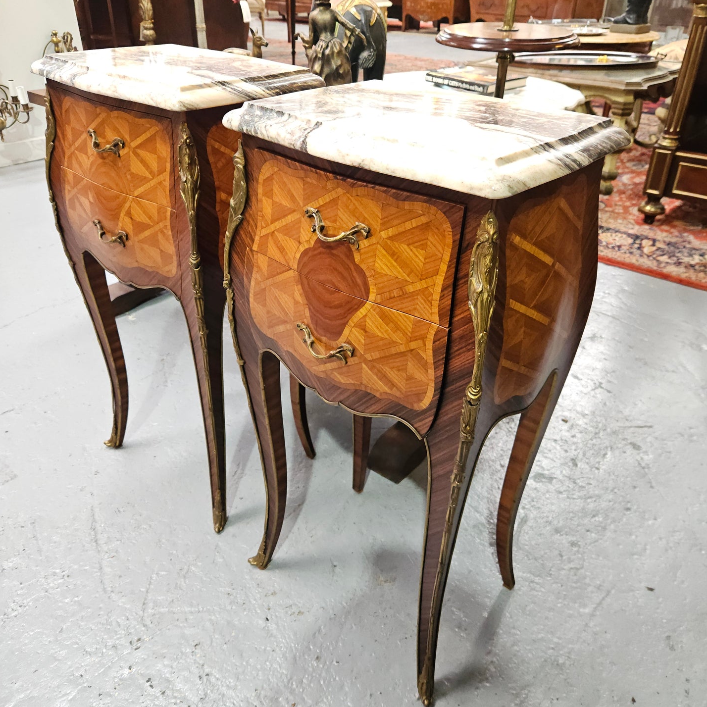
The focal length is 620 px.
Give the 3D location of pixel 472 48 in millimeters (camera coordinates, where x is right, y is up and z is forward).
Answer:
(212, 545, 1101)

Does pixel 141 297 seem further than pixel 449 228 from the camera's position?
Yes

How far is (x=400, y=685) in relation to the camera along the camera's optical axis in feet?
3.55

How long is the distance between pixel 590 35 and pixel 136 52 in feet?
12.2

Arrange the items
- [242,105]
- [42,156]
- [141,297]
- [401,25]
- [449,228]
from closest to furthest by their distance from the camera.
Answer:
[449,228] → [242,105] → [141,297] → [42,156] → [401,25]

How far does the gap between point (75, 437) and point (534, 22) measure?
14.4ft

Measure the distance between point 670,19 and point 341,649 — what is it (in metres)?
7.50

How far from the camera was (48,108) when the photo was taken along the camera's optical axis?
1.23 meters

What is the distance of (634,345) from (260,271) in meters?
1.53

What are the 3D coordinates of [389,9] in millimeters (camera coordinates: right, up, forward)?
(500, 4797, 8604)

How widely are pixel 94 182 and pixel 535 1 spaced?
7054 millimetres

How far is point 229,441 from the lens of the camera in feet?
5.36

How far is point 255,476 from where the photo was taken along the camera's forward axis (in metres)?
1.53

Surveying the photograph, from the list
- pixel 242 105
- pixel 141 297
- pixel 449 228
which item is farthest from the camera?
pixel 141 297

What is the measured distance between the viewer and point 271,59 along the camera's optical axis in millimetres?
6022

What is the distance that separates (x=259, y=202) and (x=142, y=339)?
48.6 inches

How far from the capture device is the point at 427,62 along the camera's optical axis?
5.84m

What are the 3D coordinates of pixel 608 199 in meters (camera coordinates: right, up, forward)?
(1.36, 0.83, 3.31)

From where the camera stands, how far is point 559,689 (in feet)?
3.55

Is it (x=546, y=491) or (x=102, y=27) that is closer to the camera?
(x=546, y=491)

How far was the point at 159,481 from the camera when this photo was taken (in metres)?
1.49

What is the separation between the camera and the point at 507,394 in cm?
87

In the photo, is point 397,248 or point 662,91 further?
point 662,91
